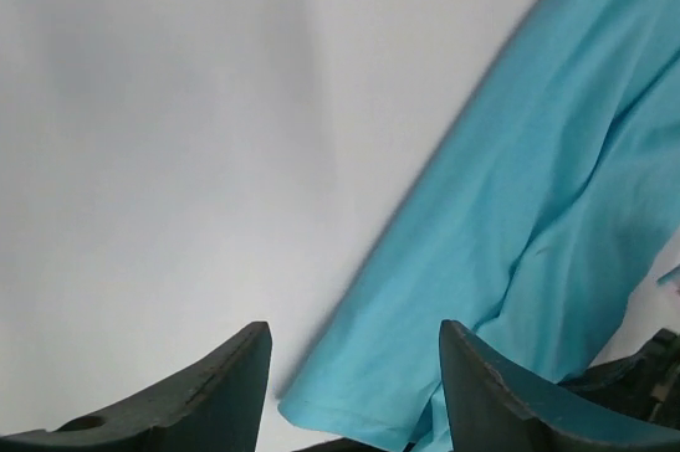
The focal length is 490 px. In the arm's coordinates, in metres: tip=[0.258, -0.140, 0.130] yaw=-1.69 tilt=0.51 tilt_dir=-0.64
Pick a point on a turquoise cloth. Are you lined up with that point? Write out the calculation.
Turquoise cloth: pixel (607, 123)
Spot straight below the gripper: (294, 216)
Gap right in the picture ~ 0.181 m
Gap up in the picture ~ 0.039 m
Picture right, in the arm's axes = (cos(yaw), sin(yaw)) = (cos(-1.69), sin(-1.69)) = (-0.119, -0.993)
Picture up, in the arm's axes = (-sin(yaw), cos(yaw)) = (0.993, -0.119)
Move = gap right * picture right + gap up * picture up = 0.181 * (-0.119, -0.993) + 0.039 * (0.993, -0.119) = (0.017, -0.184) m
Target = tip + move = (0.258, -0.140) + (0.017, -0.184) = (0.275, -0.324) m
Length of the move = sqrt(0.017**2 + (-0.184)**2) = 0.185 m
Lined up (within 0.02 m)? 0.185 >= 0.02, so no
